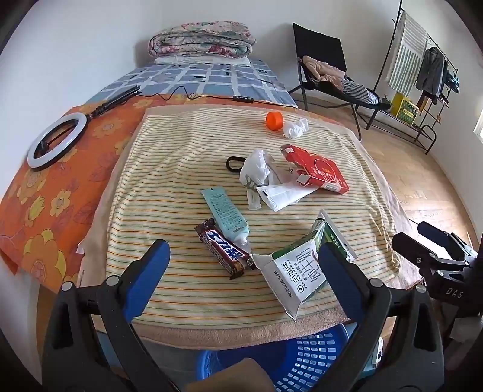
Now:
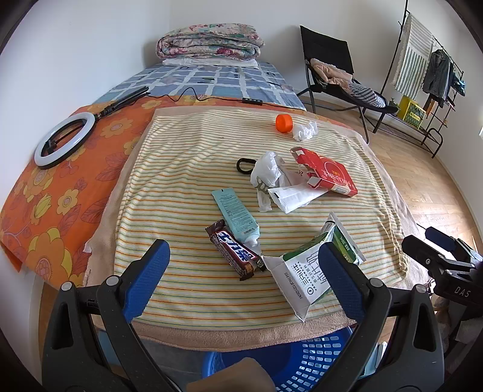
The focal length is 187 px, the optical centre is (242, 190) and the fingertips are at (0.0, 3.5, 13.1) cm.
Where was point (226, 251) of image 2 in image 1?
[216, 250]
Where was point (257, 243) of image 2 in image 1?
[246, 241]
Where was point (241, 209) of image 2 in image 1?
[230, 207]
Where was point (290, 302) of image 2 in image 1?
[280, 300]
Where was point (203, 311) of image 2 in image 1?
[195, 310]
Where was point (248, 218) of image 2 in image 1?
[237, 216]
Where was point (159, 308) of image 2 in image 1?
[151, 307]
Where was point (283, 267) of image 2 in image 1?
[272, 265]
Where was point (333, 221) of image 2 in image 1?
[323, 219]
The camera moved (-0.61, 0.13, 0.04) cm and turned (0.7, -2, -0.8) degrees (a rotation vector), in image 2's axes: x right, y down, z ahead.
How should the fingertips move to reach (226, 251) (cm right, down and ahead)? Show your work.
Same point in image 1: (216, 250)
Lens distortion: small
With the camera's turn undone = (216, 250) rotated by (-0.7, 2, 0.8) degrees = (222, 252)
Parallax in x = 222 - 226 = -4 px, too small to triangulate
Depth by eye ≈ 21.4 cm
Right of the camera ≈ -1.8 cm
Down from the camera ≈ 7.3 cm
Offset = (right, down, depth) - fingertips = (-1.8, 7.3, 21.4) - (0.0, 3.5, 13.1) = (-1.8, 3.8, 8.3) cm
Would closing now pinch that exact spot? no
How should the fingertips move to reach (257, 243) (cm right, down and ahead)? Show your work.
Same point in image 1: (246, 241)
Lens distortion: small
With the camera's turn undone = (246, 241) rotated by (-0.7, 2, 0.8) degrees = (252, 244)
Parallax in x = 252 - 257 = -5 px, too small to triangulate
Depth by eye ≈ 23.2 cm
Right of the camera ≈ 2.0 cm
Down from the camera ≈ 6.8 cm
Offset = (right, down, depth) - fingertips = (2.0, 6.8, 23.2) - (0.0, 3.5, 13.1) = (2.0, 3.3, 10.1) cm
Would closing now pinch that exact spot? no
